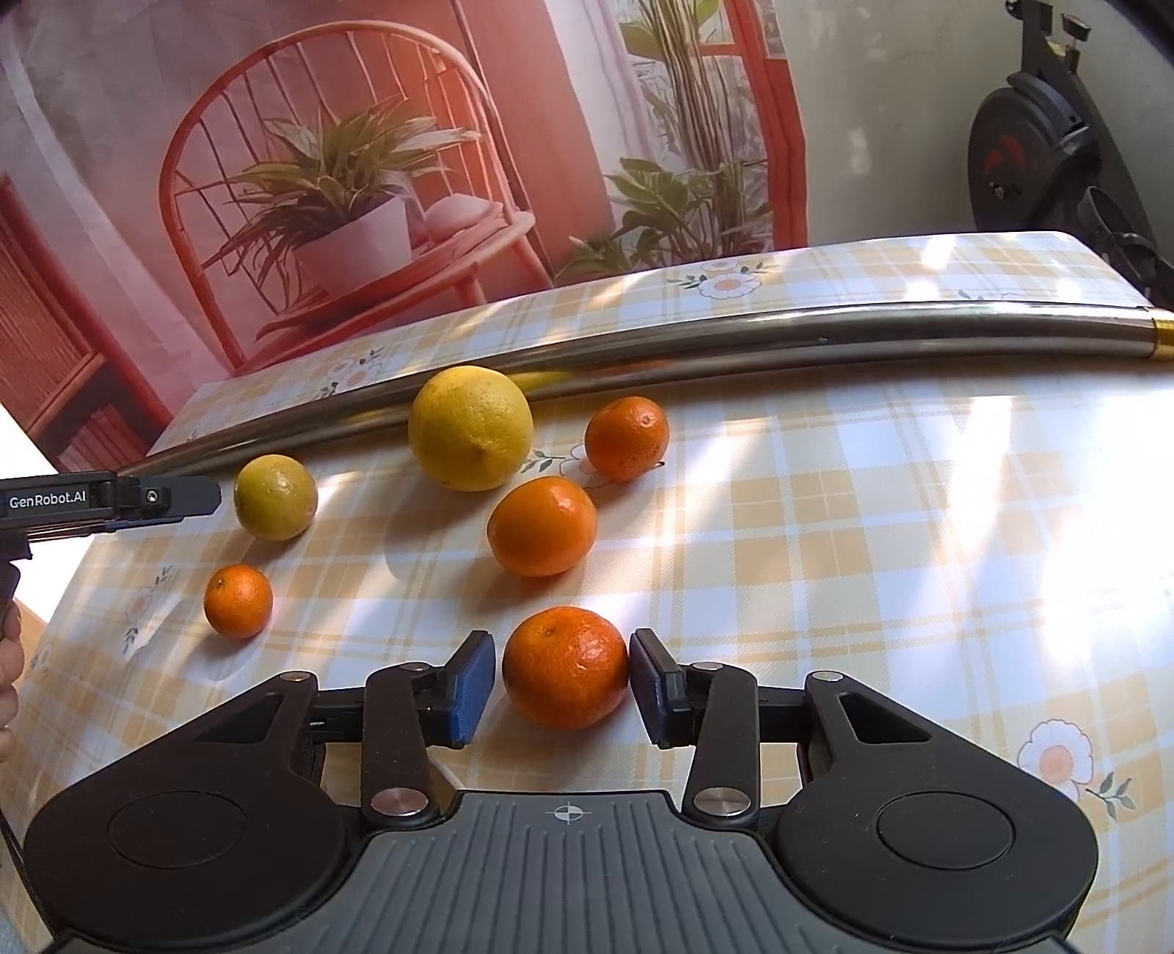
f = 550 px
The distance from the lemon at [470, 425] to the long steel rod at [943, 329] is 22.1 cm.
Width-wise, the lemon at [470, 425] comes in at 5.4 cm.
